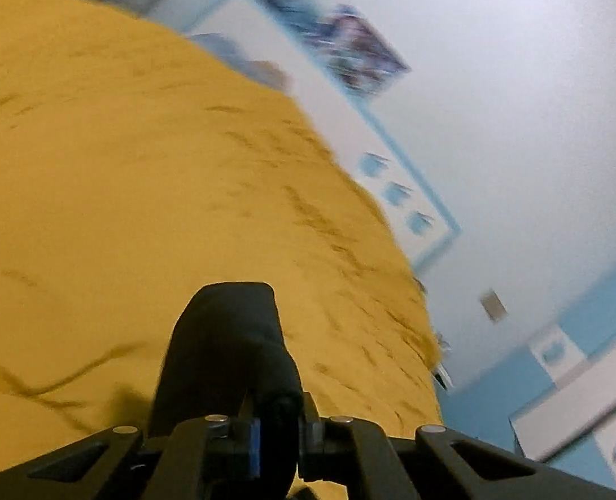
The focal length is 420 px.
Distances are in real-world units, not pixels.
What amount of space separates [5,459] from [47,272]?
0.571ft

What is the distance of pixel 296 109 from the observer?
1.551 m

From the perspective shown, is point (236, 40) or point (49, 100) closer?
point (49, 100)

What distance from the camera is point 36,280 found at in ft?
0.955

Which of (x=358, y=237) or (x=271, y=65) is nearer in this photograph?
(x=358, y=237)

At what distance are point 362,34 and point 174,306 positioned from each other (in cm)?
179.6

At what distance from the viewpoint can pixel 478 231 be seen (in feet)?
6.705

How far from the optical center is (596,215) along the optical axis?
198.3cm

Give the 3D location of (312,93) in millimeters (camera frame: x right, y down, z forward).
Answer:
(27, -727, 1857)

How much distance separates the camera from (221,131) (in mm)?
1138

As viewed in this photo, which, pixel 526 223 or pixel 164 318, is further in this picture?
pixel 526 223

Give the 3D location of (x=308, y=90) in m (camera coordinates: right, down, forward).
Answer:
(0.007, -0.744, 1.853)

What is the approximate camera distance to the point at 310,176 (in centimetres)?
141.0

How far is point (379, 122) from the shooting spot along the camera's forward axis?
191.0cm

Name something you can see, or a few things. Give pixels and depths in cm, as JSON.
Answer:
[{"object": "posters", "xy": [361, 45], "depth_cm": 181.5}]

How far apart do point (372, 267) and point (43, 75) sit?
113.2 cm

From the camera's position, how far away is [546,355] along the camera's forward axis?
6.570ft

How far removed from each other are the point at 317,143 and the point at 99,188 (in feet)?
3.840
